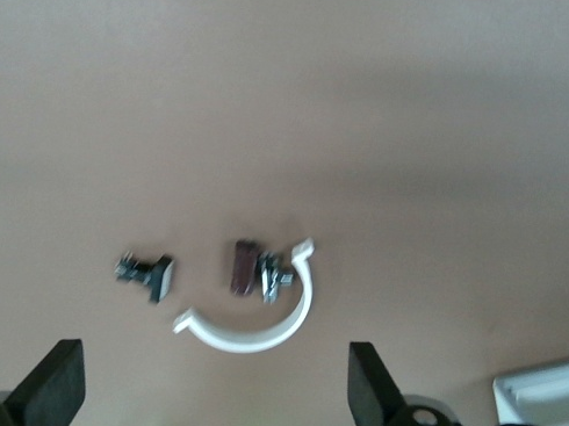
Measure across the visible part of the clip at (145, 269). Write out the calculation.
True span ≈ 6.6 cm
Edge pixels: (124, 255), (169, 285)
Span in pixels = √((169 − 124)² + (285 − 255)²) = 54 px
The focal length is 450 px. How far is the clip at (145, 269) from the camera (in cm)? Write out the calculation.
Depth = focal length × true span ÷ span in pixels = 450 × 6.6 ÷ 54 = 55.0 cm
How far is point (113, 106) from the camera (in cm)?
48.1
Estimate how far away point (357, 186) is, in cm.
50.9
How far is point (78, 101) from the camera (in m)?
0.480
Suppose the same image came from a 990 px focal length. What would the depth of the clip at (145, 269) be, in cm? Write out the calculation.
Depth = focal length × true span ÷ span in pixels = 990 × 6.6 ÷ 54 = 121.0 cm
